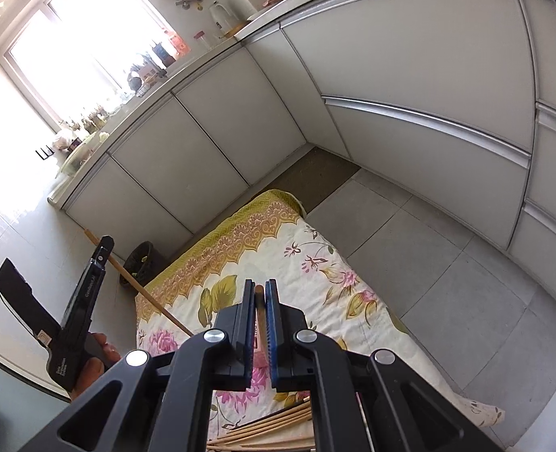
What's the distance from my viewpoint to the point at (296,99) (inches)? Approximately 40 inches.
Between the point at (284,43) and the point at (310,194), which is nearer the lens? The point at (284,43).
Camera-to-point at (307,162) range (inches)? Approximately 53 inches.
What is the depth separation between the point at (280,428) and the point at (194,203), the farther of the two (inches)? Approximately 36 inches.
